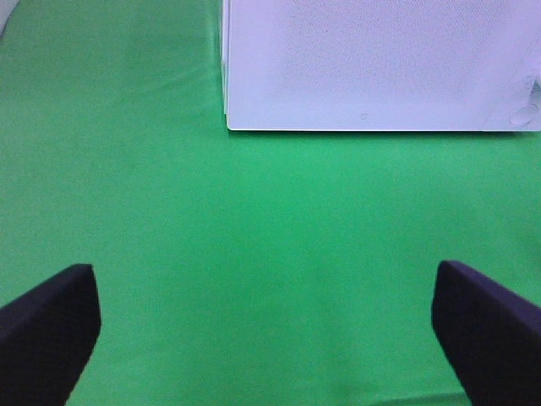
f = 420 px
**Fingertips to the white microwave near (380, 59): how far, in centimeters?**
Around 37.8 centimeters to the white microwave near (380, 59).

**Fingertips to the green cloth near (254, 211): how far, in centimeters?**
Around 32.1 centimeters to the green cloth near (254, 211).

